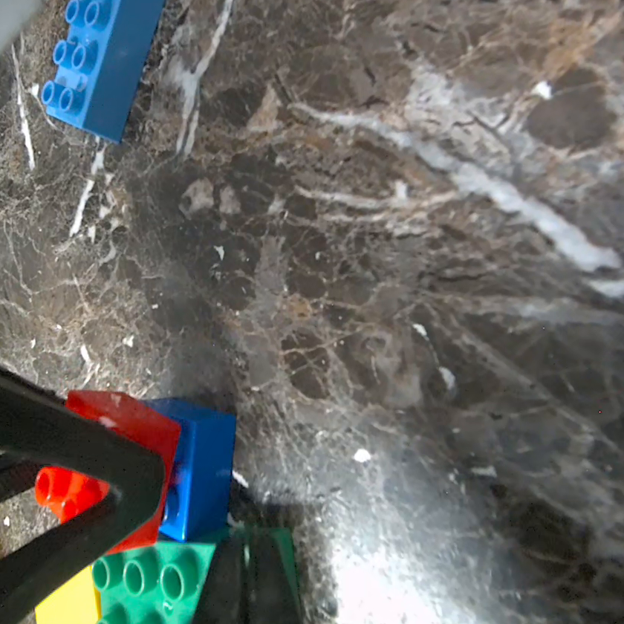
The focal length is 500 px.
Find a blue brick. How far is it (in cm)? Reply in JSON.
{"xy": [115, 12], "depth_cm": 19.3}
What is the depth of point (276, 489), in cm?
14.6
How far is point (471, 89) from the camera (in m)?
0.12
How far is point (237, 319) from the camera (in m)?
0.16
